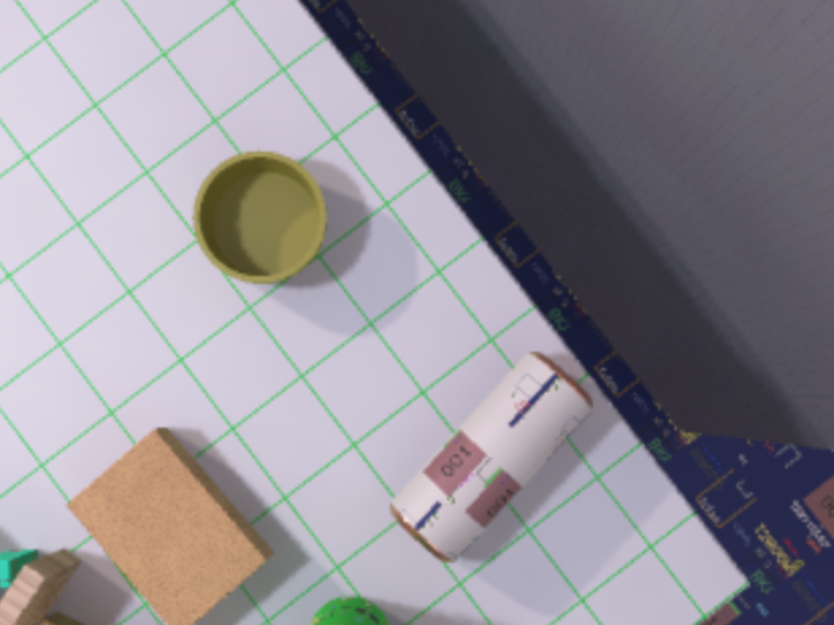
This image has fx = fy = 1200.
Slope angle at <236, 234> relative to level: 0 deg
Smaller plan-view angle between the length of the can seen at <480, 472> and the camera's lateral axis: 47 deg
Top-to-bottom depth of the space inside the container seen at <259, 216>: 3.2 cm
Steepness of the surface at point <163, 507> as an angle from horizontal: 0 deg
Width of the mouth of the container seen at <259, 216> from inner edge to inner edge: 7.3 cm
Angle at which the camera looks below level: 86 deg
